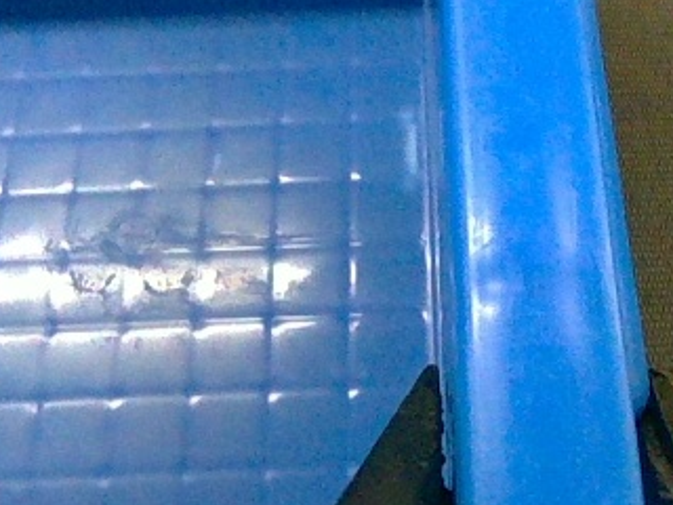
**From the camera, how far is the spot at pixel [141, 221]?**
26.1 cm.

**From the spot at pixel [141, 221], how far is the spot at pixel [278, 381]?**
6.5 cm.

**Checking: how far is the spot at pixel [22, 226] from my camera right now?**
26.7 cm.

**Give the 3D distance separating the spot at pixel [396, 125] and the spot at pixel [425, 148].**
1.5 cm.

